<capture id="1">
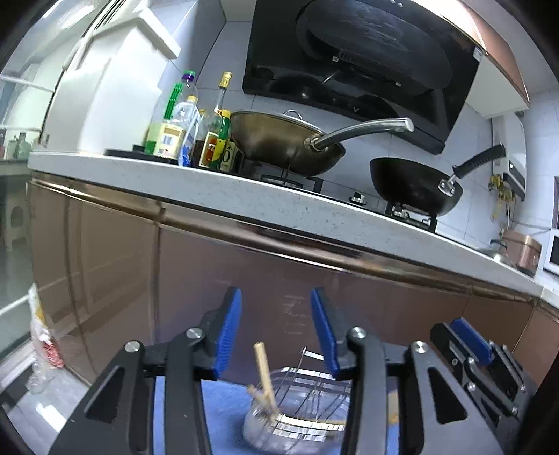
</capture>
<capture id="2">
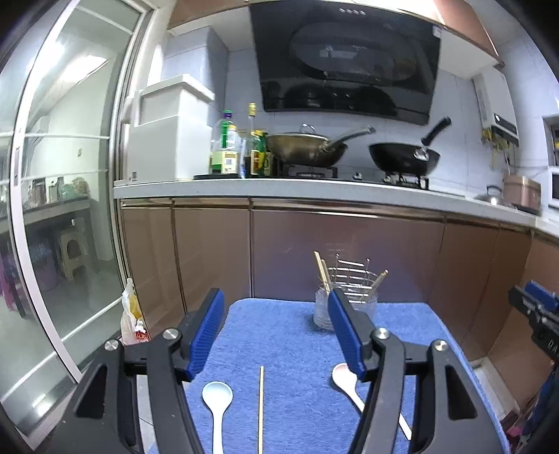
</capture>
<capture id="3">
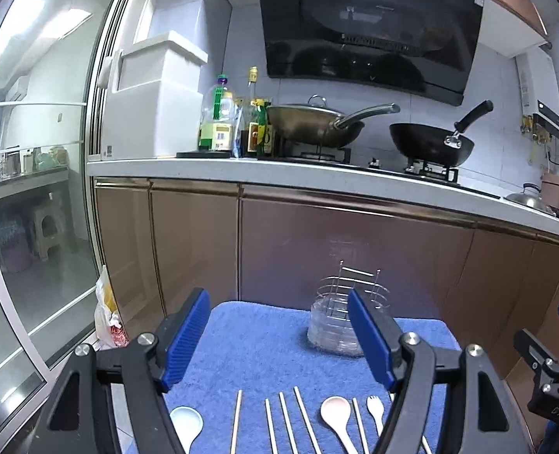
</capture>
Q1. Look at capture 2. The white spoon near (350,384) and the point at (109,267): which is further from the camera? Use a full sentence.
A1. Ranking the white spoon near (350,384) and the point at (109,267) by depth, the farther comes out as the point at (109,267).

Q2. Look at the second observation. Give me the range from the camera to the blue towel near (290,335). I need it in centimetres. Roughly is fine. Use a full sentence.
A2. The blue towel near (290,335) has a depth from the camera of 45 cm.

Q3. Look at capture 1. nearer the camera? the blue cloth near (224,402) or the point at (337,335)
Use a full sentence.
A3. Between the blue cloth near (224,402) and the point at (337,335), the lens is nearest to the point at (337,335).

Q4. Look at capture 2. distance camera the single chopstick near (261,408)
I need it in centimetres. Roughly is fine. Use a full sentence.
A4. The distance between the lens and the single chopstick near (261,408) is 26 cm.

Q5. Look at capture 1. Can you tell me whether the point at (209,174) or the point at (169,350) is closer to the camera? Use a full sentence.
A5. Of the point at (209,174) and the point at (169,350), the lower depth value goes to the point at (169,350).

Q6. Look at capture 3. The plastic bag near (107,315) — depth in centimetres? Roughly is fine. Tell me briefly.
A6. The depth of the plastic bag near (107,315) is 72 cm.

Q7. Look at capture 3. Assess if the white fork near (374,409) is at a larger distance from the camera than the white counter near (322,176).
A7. No.

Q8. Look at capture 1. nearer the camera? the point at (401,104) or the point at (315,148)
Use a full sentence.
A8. Depth-wise, of the point at (401,104) and the point at (315,148), the nearer is the point at (315,148).

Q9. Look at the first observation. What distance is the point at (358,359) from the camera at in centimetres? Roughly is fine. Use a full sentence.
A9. The distance between the lens and the point at (358,359) is 7 cm.

